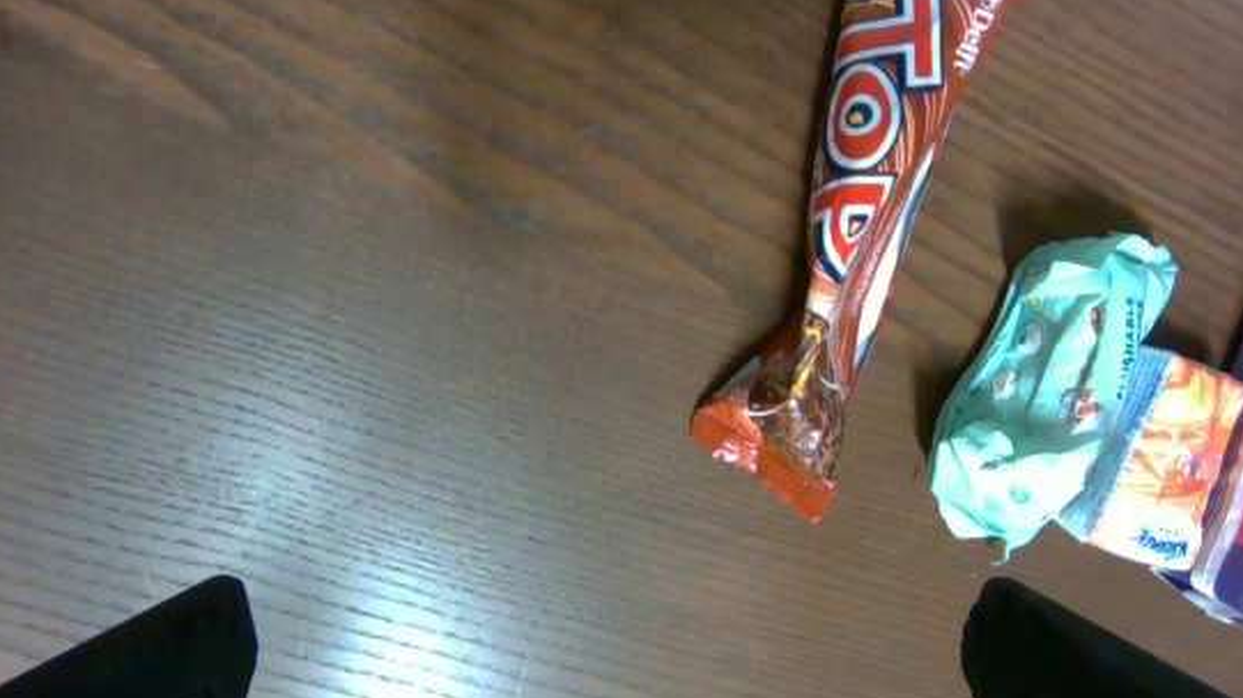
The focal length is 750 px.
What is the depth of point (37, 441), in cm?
21.6
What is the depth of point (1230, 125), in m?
0.270
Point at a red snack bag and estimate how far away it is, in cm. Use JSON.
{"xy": [927, 8], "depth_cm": 21.0}
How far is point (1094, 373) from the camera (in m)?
0.230
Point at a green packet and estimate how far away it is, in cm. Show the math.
Pixel: (1028, 414)
Edge pixels: (968, 539), (1115, 235)
Size in pixels = √((1115 − 968)² + (539 − 235)²) = 338 px
Actual size ≈ 10.9 cm
Distance from the camera = focal length × actual size ÷ size in pixels = 750 × 10.9 ÷ 338 = 24.2 cm
